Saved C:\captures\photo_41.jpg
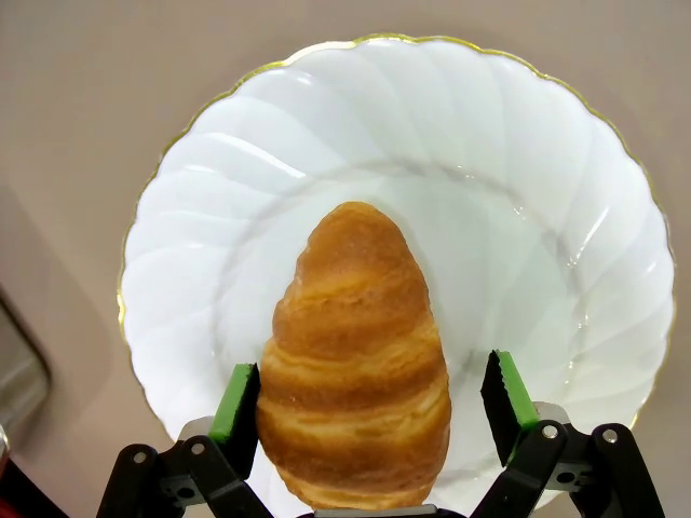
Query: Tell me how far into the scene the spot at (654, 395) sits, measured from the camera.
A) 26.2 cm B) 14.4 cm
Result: B)
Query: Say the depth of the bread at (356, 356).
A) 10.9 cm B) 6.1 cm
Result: A)
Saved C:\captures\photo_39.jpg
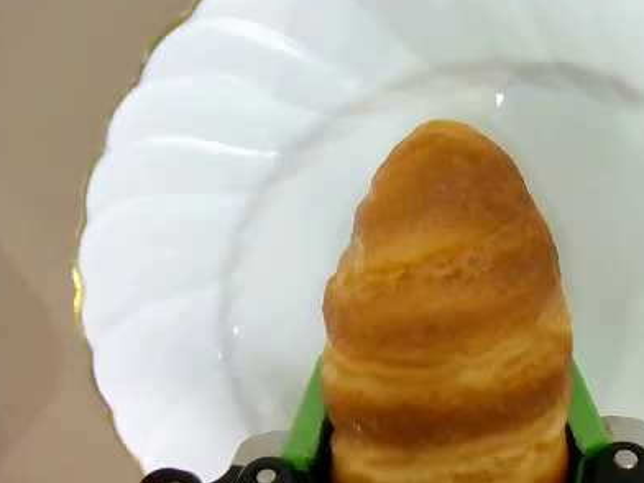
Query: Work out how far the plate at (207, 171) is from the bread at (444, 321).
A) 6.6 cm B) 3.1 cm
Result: A)
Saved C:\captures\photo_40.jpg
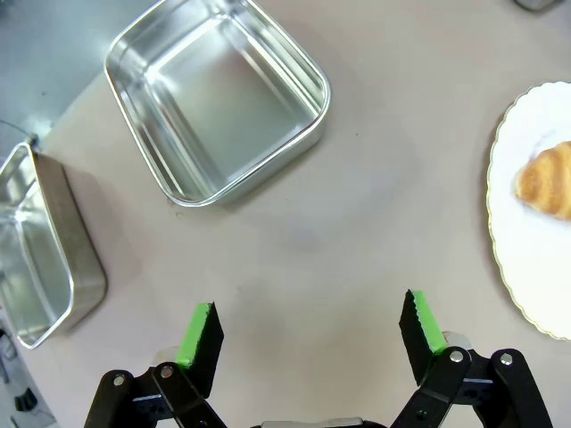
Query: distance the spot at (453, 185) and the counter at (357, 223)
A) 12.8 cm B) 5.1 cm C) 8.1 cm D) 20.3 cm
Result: C)
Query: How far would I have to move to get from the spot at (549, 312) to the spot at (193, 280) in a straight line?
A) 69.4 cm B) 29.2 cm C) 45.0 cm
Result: B)
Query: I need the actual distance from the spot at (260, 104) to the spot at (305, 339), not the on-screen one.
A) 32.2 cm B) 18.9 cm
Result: B)
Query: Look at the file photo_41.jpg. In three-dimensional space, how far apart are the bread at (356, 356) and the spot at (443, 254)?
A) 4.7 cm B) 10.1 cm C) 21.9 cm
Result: A)
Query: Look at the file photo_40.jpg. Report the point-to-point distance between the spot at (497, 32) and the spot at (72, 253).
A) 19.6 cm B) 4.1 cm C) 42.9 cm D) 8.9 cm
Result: C)
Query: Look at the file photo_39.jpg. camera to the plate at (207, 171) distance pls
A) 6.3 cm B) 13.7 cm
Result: B)
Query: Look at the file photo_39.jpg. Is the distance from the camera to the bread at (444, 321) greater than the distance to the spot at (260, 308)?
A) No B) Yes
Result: A)
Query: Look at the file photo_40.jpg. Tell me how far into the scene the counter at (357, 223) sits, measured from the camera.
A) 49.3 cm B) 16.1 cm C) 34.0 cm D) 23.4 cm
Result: D)
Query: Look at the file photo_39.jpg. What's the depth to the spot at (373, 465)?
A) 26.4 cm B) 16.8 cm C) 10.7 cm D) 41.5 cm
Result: C)
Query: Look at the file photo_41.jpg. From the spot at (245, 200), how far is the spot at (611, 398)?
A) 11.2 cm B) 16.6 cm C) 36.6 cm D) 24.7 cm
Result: B)
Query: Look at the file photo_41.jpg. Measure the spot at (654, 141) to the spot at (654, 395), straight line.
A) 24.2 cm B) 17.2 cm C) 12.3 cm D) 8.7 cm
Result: C)
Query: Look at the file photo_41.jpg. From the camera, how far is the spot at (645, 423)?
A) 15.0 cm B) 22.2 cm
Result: A)
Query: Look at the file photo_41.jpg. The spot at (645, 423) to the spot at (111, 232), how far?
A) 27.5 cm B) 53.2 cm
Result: A)
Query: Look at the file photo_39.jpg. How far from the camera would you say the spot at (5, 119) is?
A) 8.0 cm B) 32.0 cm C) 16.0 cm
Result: C)
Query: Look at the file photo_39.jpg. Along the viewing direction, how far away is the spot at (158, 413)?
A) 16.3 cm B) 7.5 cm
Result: A)
